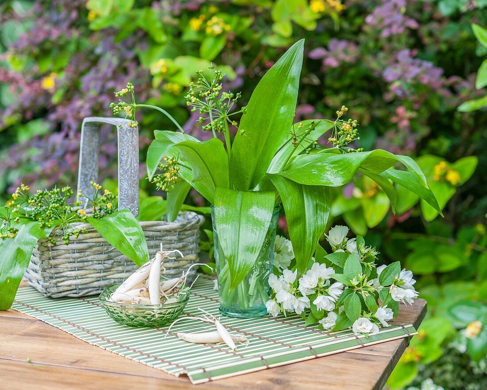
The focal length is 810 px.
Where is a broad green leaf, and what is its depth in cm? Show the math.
Position in the image: (266, 120)
Edges: (238, 189), (301, 39)
Apparent size = √((301 − 238)² + (189 − 39)²) = 163 px
True size ≈ 18.8 cm
Depth = focal length × true size / apparent size = 810 × 18.8 / 163 = 93.4 cm
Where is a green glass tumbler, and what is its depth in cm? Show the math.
Position in the image: (251, 282)
Edges: (237, 317), (277, 205)
Apparent size = √((277 − 237)² + (317 − 205)²) = 119 px
True size ≈ 14.1 cm
Depth = focal length × true size / apparent size = 810 × 14.1 / 119 = 96.0 cm
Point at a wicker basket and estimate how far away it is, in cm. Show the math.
Position in the image: (93, 247)
Edges: (56, 297), (137, 129)
Apparent size = √((137 − 56)² + (297 − 129)²) = 187 px
True size ≈ 23.9 cm
Depth = focal length × true size / apparent size = 810 × 23.9 / 187 = 103.5 cm
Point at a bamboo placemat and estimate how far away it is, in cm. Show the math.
Position in the image: (199, 356)
Edges: (12, 306), (415, 333)
Apparent size = √((415 − 12)² + (333 − 306)²) = 404 px
True size ≈ 44.7 cm
Depth = focal length × true size / apparent size = 810 × 44.7 / 404 = 89.6 cm
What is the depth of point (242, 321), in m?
0.956
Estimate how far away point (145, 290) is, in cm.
93.4
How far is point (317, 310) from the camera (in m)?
0.924
